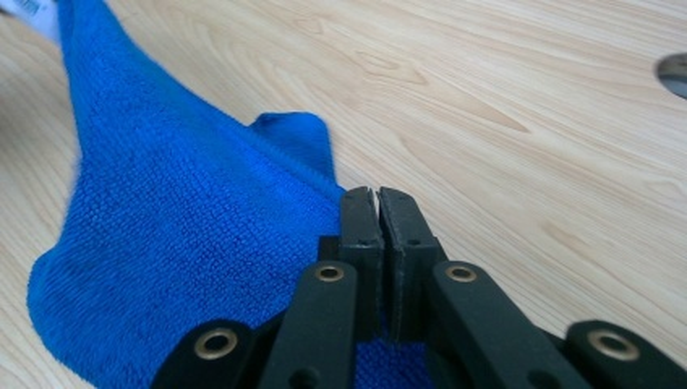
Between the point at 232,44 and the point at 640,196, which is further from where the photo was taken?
the point at 232,44

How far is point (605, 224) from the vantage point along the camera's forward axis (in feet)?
0.573

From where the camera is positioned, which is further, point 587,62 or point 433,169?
point 587,62

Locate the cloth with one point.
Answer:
(177, 235)

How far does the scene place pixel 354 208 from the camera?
9.6 cm

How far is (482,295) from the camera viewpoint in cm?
6.3

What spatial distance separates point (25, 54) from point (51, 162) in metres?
0.148

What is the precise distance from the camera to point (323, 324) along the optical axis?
0.186ft

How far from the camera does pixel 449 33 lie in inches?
10.46

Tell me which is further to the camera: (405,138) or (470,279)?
(405,138)

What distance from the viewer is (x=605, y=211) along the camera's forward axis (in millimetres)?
178

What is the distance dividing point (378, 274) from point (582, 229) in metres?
0.146

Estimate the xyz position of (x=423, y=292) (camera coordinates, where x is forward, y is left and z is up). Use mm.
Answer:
(76, -18, -21)

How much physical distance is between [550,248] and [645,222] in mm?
51

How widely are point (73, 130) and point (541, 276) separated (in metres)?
0.306

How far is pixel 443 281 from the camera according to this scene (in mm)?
68

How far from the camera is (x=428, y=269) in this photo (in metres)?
0.078

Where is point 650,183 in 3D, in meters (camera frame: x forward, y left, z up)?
(0.184, -0.162, 0.005)
